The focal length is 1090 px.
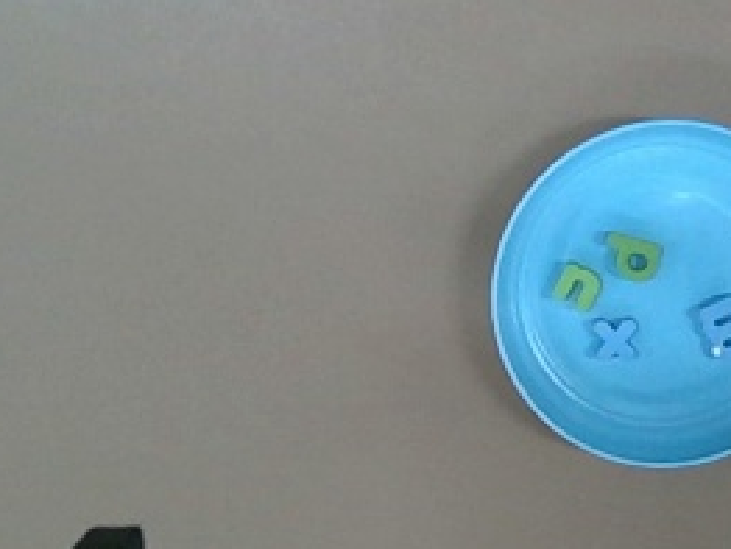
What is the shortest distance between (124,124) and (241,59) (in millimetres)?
76

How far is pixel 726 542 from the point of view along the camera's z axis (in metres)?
0.644

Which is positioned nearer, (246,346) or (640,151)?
(640,151)

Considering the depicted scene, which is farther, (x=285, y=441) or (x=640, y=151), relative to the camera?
(x=285, y=441)

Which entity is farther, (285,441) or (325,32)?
(285,441)

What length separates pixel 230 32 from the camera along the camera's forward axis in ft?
2.019

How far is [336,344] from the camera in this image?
0.643 m

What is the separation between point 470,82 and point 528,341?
0.499 ft

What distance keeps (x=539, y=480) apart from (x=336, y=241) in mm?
187

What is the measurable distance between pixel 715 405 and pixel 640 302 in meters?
0.076

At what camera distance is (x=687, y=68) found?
594mm

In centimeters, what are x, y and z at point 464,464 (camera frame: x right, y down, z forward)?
(6.0, 11.2, 65.0)

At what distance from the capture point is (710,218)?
23.78 inches

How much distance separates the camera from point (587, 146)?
0.579 meters

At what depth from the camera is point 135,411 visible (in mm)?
662

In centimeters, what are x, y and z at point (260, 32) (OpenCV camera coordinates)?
(-5.8, -13.7, 61.4)

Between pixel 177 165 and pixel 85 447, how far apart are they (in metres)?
0.175

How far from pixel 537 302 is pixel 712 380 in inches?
4.51

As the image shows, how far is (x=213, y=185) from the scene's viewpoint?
0.633m

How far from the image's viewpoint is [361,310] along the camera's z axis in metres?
0.638

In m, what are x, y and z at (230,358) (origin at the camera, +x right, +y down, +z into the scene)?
(-0.076, 0.047, 0.651)
